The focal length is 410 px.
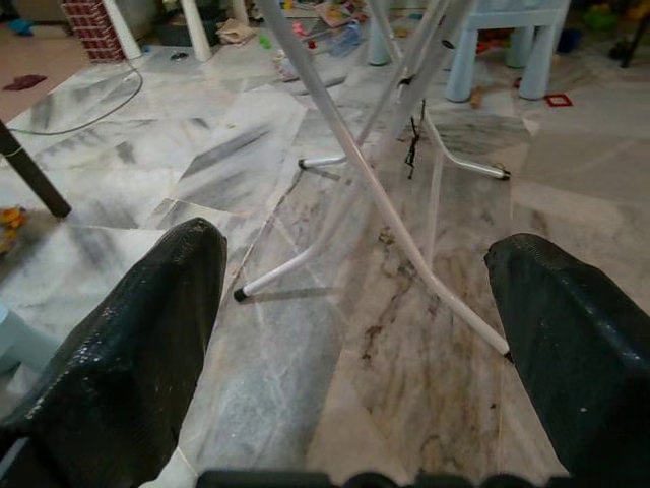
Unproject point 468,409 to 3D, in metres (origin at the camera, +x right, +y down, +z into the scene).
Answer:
(0.266, 0.312, 0.764)

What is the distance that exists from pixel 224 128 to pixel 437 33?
3.459 feet

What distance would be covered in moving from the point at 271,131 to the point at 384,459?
1.056 m

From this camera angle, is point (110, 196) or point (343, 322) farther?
point (110, 196)

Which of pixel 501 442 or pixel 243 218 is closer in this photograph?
pixel 501 442

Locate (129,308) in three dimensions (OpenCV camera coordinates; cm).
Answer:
(-3.0, 1.0, 6.3)

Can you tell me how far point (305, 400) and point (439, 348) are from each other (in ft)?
0.949

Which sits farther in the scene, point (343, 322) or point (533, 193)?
point (533, 193)

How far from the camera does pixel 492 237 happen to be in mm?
1012

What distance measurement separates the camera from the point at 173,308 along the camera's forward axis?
0.229 feet

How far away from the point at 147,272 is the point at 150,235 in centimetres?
115.5

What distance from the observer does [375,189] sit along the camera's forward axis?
26.96 inches

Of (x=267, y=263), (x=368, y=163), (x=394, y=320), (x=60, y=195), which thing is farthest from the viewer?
(x=60, y=195)

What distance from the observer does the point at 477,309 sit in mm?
894

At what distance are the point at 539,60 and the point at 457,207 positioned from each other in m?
0.644

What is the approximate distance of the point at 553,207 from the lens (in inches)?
41.41

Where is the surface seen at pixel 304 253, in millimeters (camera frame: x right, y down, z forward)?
(-45, 28, 896)

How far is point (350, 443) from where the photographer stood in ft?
2.450

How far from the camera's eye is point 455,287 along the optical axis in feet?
3.063

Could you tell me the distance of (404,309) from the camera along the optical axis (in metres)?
0.910

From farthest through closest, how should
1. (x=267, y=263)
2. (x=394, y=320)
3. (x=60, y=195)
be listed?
(x=60, y=195) > (x=267, y=263) > (x=394, y=320)

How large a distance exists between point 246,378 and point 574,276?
0.842 meters

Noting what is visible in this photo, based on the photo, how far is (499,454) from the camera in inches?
28.04
